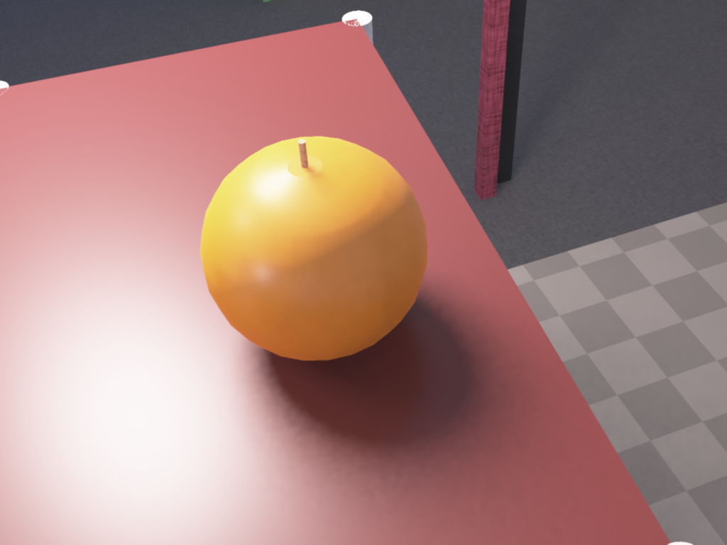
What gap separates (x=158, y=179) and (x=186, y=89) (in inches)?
2.99

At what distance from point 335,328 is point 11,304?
152 mm

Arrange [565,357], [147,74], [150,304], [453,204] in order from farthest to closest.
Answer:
[565,357]
[147,74]
[453,204]
[150,304]

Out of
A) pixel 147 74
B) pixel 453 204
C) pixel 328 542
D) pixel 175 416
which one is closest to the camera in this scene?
pixel 328 542

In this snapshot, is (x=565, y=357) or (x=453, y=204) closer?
(x=453, y=204)

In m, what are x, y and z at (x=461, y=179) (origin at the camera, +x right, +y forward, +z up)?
(0.215, 1.922, 0.205)

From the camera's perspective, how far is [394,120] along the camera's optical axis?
0.436 m

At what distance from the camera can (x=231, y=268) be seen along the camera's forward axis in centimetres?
28.8

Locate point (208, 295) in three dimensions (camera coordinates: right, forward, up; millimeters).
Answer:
(-63, 357, -9)

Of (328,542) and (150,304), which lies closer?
(328,542)

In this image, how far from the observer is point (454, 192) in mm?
395

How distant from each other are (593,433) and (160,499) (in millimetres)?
148

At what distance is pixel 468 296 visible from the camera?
0.349m

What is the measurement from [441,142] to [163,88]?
1.591 metres

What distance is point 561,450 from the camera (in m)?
0.297

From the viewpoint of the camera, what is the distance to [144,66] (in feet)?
1.590

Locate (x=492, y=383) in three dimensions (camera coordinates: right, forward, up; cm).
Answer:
(4.7, 31.8, -4.0)

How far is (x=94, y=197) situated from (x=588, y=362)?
454mm

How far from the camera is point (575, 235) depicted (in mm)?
1777

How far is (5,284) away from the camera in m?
0.368

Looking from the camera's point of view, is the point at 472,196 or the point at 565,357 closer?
the point at 565,357

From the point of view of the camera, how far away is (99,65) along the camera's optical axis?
7.665ft

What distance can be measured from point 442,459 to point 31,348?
0.166 metres
